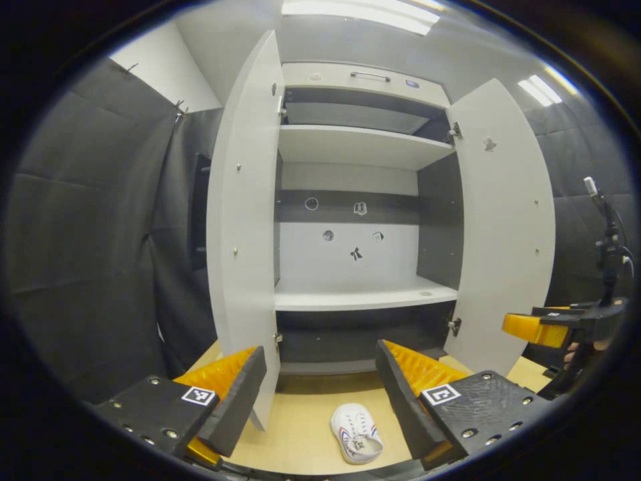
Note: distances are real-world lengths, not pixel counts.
Please determine how far apart the spot at x=230, y=248 and the spot at x=457, y=290 are.
=> roughly 53.4 cm
Checking: how far is the spot at x=336, y=135 from my camera right now?
=> roughly 47.8 cm
Can you tell how far the spot at x=205, y=141 is from the camera?
=> roughly 86.7 cm
distance from camera to the spot at x=230, y=248?
=> roughly 20.1 cm
In the actual world, the spot at x=466, y=186 is how far from the spot at x=443, y=99?
=> roughly 32.2 cm
Less than 100 cm between the lens and the spot at x=281, y=309?
=> yes
